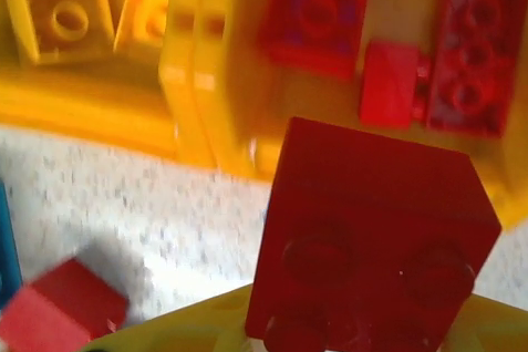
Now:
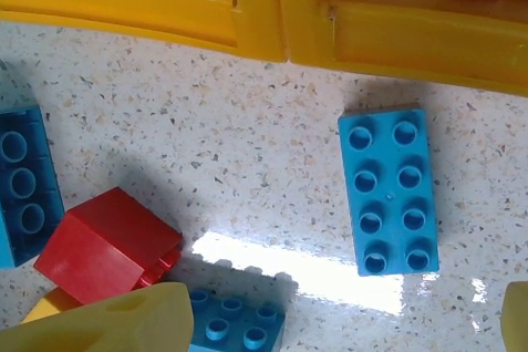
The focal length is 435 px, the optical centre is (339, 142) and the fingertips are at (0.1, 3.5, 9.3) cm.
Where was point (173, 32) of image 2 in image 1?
[123, 142]
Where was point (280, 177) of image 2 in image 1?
[217, 251]
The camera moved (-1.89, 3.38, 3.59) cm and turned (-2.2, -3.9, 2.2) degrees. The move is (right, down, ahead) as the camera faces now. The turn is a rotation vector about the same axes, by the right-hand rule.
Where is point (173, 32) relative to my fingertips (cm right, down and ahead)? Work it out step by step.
In image 1: (123, 142)
Lens distortion: small
Corrected for the turn = (123, 142) rotated by (2.2, 3.9, -2.2) degrees = (159, 133)
Disparity in y = 133 - 32 = 101 px
Pixels from centre = 133 - 142 = -9 px
Depth = (focal length · move down - pixels from centre · move ahead) / disparity = (435 · 3.38 - (-9) · 3.59) / 101 = (1470.3 - (-32.31)) / 101 = 1502.61 / 101 = 14.9 cm
Right of the camera = (x - centre x) · depth / focal length = (173 - 339) · 14.9 / 435 = -5.7 cm
Down from the camera = (y - centre y) · depth / focal length = (32 - 142) · 14.9 / 435 = -3.8 cm
Offset = (right, down, depth) - fingertips = (-5.7, -3.8, 14.9) - (0.1, 3.5, 9.3) = (-5.8, -7.3, 5.6) cm
Between the fingers? no
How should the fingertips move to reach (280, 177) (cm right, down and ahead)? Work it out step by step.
In image 1: (217, 251)
Lens distortion: small
Corrected for the turn = (217, 251) rotated by (2.2, 3.9, -2.2) degrees = (253, 236)
Disparity in y = 236 - 177 = 59 px
Pixels from centre = 236 - 142 = 94 px
Depth = (focal length · move down - pixels from centre · move ahead) / disparity = (435 · 3.38 - 94 · 3.59) / 59 = (1470.3 - 337.46) / 59 = 1132.84 / 59 = 19.2 cm
Right of the camera = (x - centre x) · depth / focal length = (280 - 339) · 19.2 / 435 = -2.6 cm
Down from the camera = (y - centre y) · depth / focal length = (177 - 142) · 19.2 / 435 = 1.5 cm
Offset = (right, down, depth) - fingertips = (-2.6, 1.5, 19.2) - (0.1, 3.5, 9.3) = (-2.7, -2.0, 9.9) cm
Between the fingers? no
